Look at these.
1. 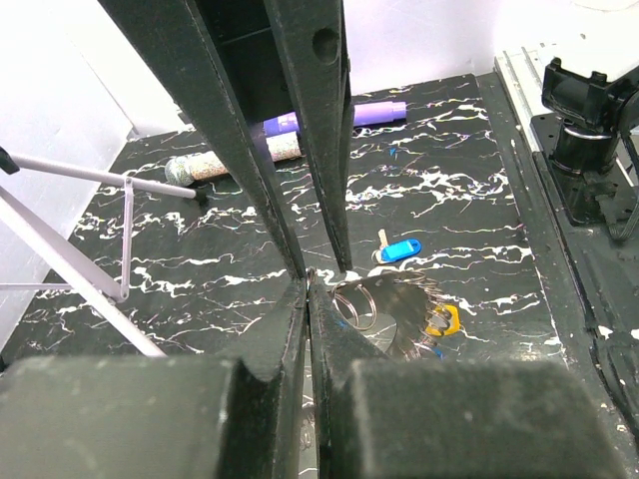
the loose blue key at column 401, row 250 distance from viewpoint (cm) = 46.8
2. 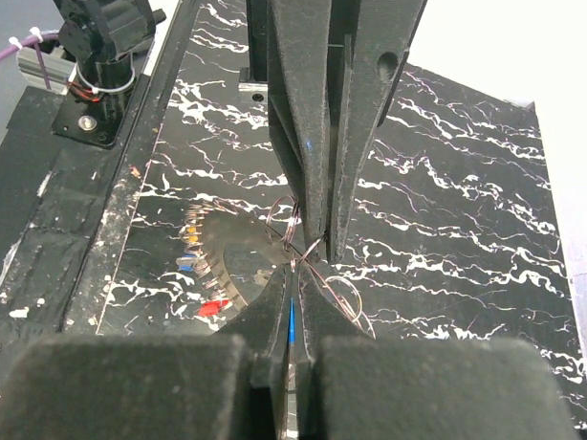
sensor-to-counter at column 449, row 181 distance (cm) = 62.7
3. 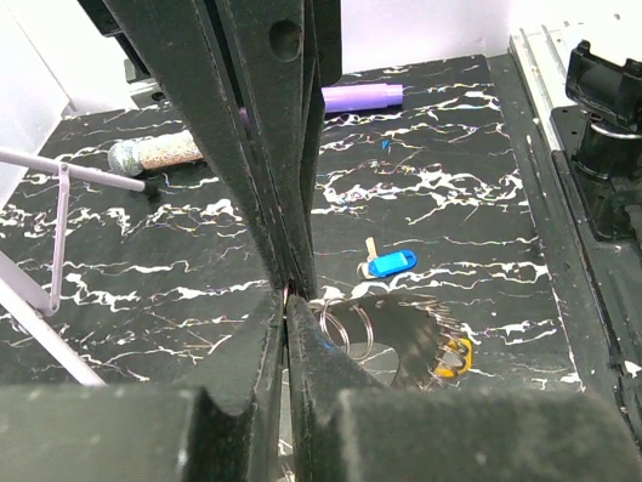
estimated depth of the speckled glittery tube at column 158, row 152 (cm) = 62.9
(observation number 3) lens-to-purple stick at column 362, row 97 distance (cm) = 63.8
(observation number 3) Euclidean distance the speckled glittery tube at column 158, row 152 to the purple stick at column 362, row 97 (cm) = 28.3
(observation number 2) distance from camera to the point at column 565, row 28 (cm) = 65.8
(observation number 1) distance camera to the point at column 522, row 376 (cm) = 3.3
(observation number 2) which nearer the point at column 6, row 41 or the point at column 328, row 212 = point at column 328, row 212
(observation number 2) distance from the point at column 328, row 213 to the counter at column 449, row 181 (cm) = 53.9
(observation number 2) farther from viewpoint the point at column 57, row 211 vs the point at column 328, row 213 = point at column 57, row 211
